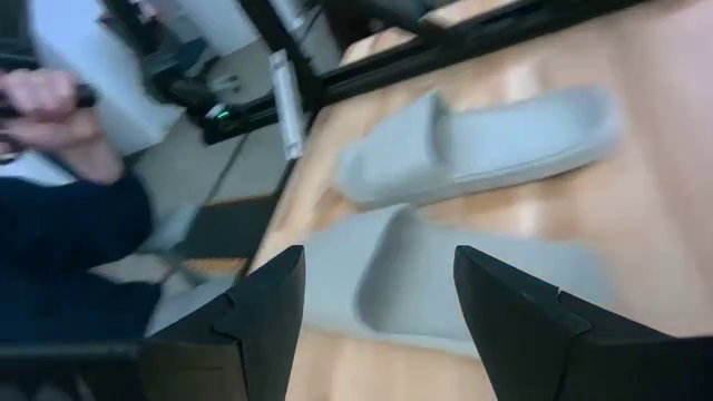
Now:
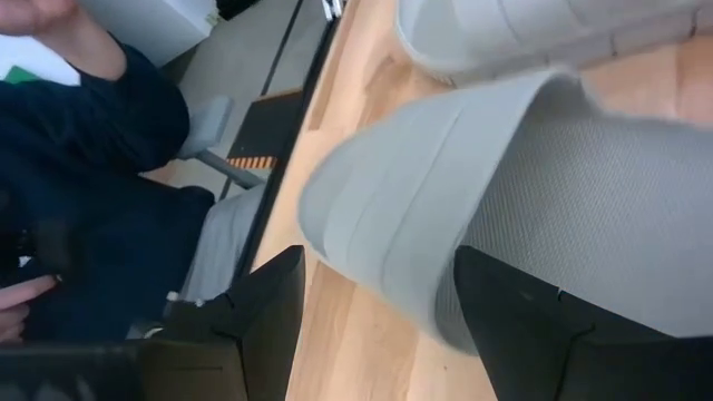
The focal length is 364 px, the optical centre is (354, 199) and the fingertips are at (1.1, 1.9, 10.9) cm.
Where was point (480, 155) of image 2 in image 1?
[369, 243]
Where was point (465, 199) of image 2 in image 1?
[360, 265]
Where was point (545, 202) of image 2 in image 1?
[404, 275]
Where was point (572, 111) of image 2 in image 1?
[411, 225]
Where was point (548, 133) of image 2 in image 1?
[400, 236]
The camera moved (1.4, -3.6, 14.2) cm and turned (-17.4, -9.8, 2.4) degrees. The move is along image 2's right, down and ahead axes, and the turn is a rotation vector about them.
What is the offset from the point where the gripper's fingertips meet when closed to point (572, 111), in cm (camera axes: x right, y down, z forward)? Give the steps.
In image 1: (411, 225)
Lens distortion: small
With the camera's turn undone = (411, 225) rotated by (17.4, 9.8, -2.4) degrees = (479, 107)
Parallax in x = 479 - 572 = -93 px
Pixels from centre = 479 - 354 = 125 px
Depth = (focal length * move right - pixels from centre * move ahead) / parallax = (364 * 1.4 - 125 * 14.2) / (-93) = (509.6 - 1775) / (-93) = -1265.4 / (-93) = 13.6 cm
Right of the camera = (x - centre x) * depth / focal length = (572 - 354) * 13.6 / 364 = 8.1 cm
Down from the camera = (y - centre y) * depth / focal length = (111 - 199) * 13.6 / 364 = -3.3 cm
Offset = (right, down, depth) - fingertips = (8.1, -3.3, 13.6) - (1.1, 1.9, 10.9) = (7.0, -5.2, 2.7) cm
Would closing now pinch that exact spot? no
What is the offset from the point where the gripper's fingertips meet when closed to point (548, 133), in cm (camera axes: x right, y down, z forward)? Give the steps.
In image 1: (400, 236)
Lens distortion: small
With the camera's turn undone = (400, 236) rotated by (17.4, 9.8, -2.4) degrees = (466, 120)
Parallax in x = 466 - 548 = -82 px
Pixels from centre = 466 - 354 = 112 px
Depth = (focal length * move right - pixels from centre * move ahead) / parallax = (364 * 1.4 - 112 * 14.2) / (-82) = (509.6 - 1590.4) / (-82) = -1080.8 / (-82) = 13.2 cm
Right of the camera = (x - centre x) * depth / focal length = (548 - 354) * 13.2 / 364 = 7.0 cm
Down from the camera = (y - centre y) * depth / focal length = (133 - 199) * 13.2 / 364 = -2.4 cm
Offset = (right, down, depth) - fingertips = (7.0, -2.4, 13.2) - (1.1, 1.9, 10.9) = (5.9, -4.3, 2.3) cm
Would closing now pinch that exact spot? no
